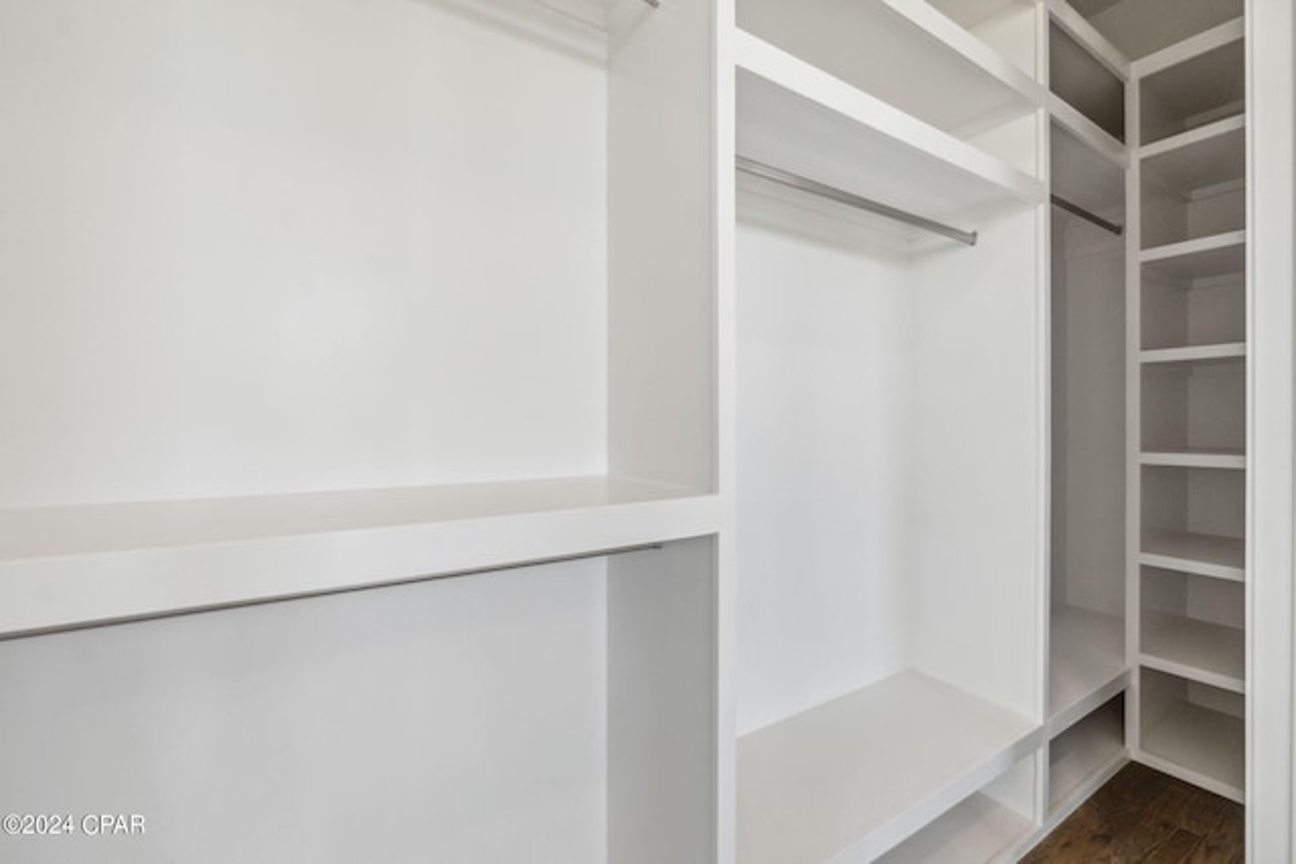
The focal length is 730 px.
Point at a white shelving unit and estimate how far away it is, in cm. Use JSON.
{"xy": [1191, 405], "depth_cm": 246.8}
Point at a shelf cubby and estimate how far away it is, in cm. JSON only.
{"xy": [1193, 731], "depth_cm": 225.1}
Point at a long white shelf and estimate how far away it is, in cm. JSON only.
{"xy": [863, 142], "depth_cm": 153.9}
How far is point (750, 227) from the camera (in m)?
1.791
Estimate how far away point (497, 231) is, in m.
1.378
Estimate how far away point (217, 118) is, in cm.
115.2
